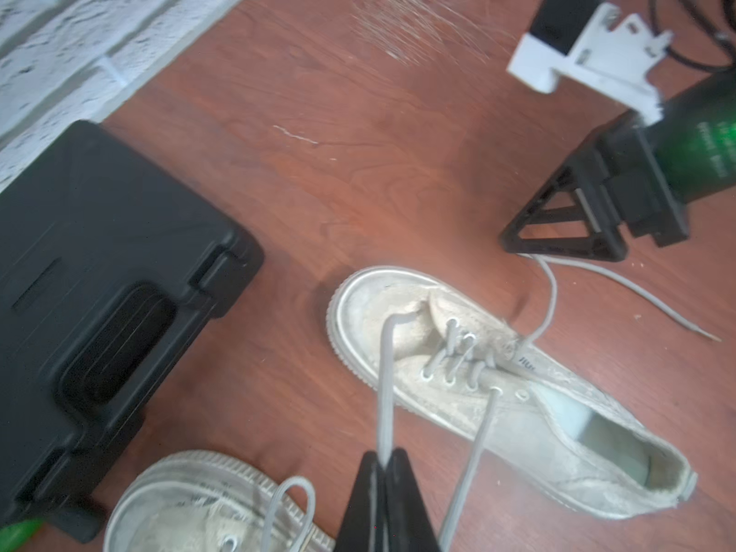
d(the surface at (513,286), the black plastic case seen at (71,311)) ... 34.4 centimeters
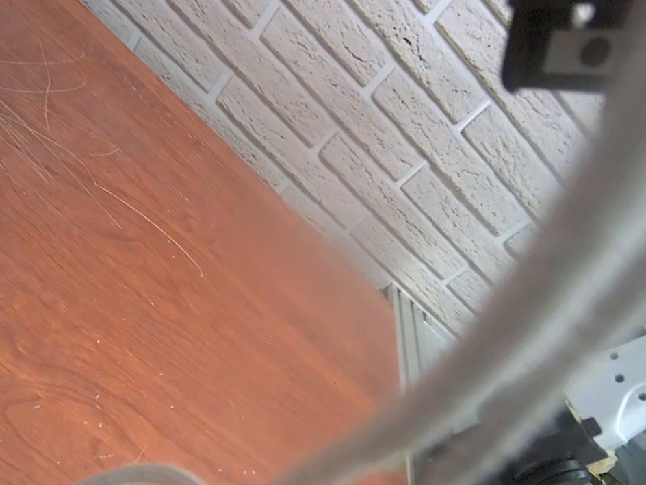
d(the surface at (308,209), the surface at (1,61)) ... 40.5 centimeters
